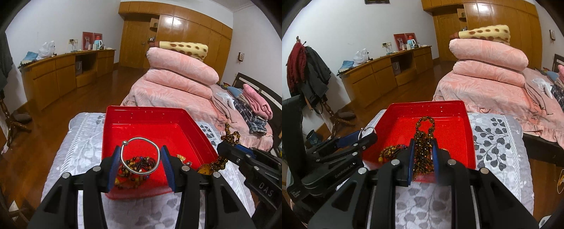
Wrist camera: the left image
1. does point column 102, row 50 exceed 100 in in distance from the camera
nope
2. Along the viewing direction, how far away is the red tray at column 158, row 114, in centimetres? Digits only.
34.2
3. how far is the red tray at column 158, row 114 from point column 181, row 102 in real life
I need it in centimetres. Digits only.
44.8
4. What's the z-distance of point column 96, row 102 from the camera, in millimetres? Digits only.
1330
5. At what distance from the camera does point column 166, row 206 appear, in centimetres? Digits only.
16.1
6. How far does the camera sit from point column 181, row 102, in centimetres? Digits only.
71.2
